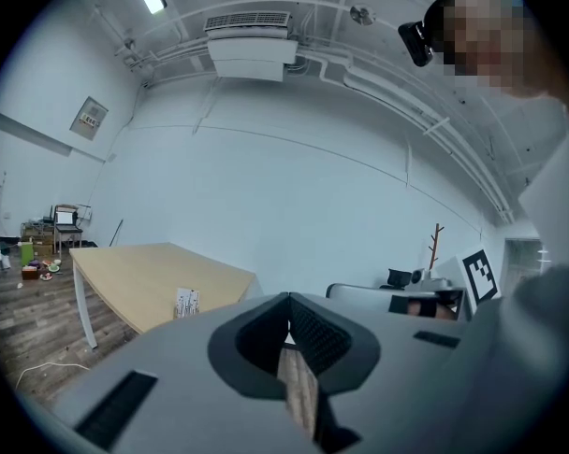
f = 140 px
Input: Depth to pixel x=240, y=245, please. [feet] Round it. Digits only.
Output: 4
Input: Guess how far pixel x=297, y=141 is from the lens. [feet] Round it. Digits only.
Output: 4
Input: In the actual world, the card holder at x=186, y=305 is how far from pixel x=255, y=123? [feet] Round it. Digits only.
Output: 5
Input: i need the depth for pixel x=182, y=252
[feet] Round it. Digits only.
Output: 4
Input: More than 3 feet between the camera and the card holder at x=186, y=305?
Output: no
Input: How far away from the viewer does pixel x=397, y=148 sit? [feet] Round it. Digits only.
Output: 4
Input: Pixel x=204, y=247 to pixel x=397, y=148, how far? [feet] Round it. Digits only.
Output: 8
Input: How far away from the viewer does pixel x=204, y=247 sit? [feet] Round it. Digits only.
Output: 4
